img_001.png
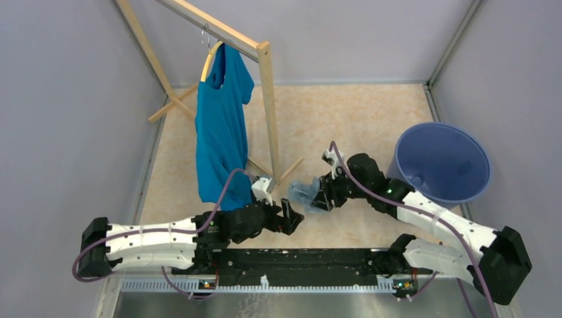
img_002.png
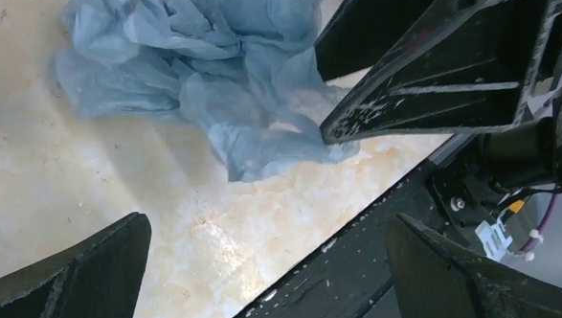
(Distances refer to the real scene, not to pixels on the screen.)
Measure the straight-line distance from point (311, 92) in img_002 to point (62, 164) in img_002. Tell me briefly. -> Around 150 millimetres.
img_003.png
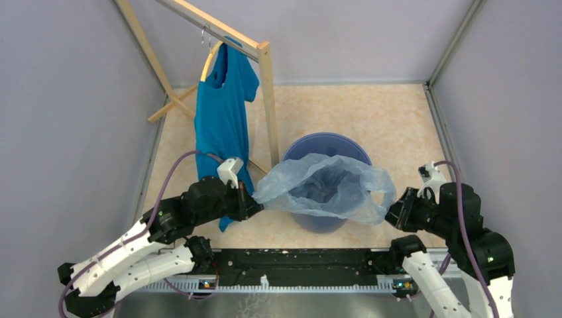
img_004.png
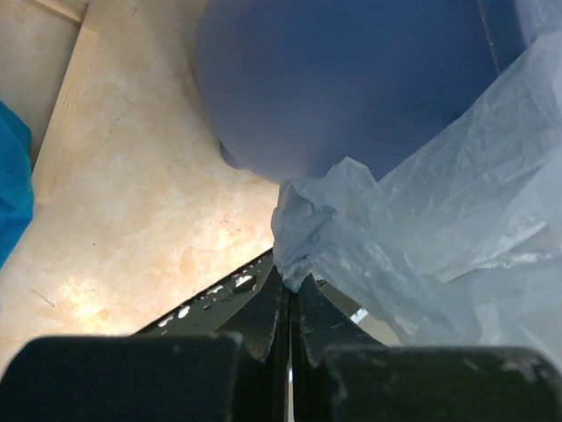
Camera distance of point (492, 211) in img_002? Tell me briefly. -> 420 millimetres, roughly.
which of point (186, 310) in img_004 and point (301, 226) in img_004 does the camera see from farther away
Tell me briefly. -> Probably point (186, 310) in img_004.
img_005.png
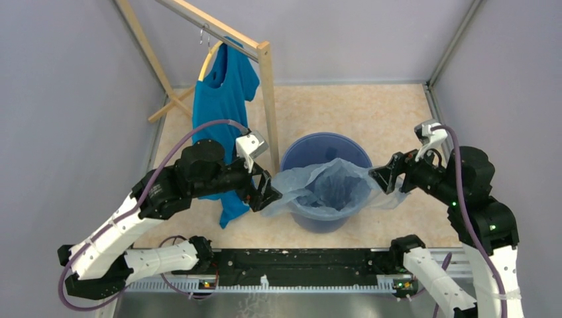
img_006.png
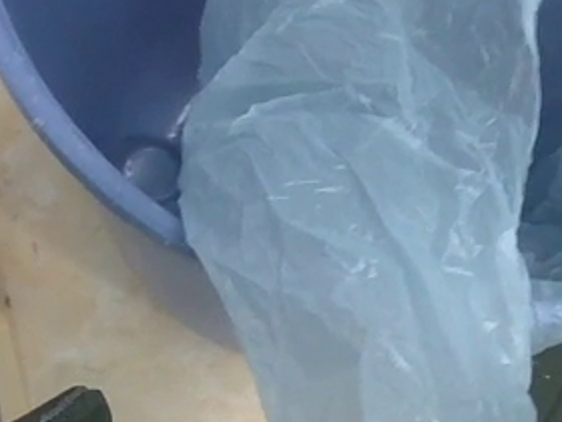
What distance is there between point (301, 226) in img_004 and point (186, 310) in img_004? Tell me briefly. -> Estimated: 239 millimetres.
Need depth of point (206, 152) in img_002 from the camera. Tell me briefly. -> The depth is 284 millimetres.
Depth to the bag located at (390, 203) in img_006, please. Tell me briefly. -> Around 168 millimetres.
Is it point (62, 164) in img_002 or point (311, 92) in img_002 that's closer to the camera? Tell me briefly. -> Point (311, 92) in img_002, I think.
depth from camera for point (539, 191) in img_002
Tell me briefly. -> Point (539, 191) in img_002 sits about 435 millimetres away.
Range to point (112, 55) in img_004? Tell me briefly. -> Its depth is about 298 millimetres.
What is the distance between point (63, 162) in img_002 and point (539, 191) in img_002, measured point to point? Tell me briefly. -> 444 millimetres
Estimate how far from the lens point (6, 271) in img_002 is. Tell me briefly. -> I'd say 212 millimetres.
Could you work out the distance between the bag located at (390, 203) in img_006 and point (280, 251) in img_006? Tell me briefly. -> That's roughly 23 millimetres.
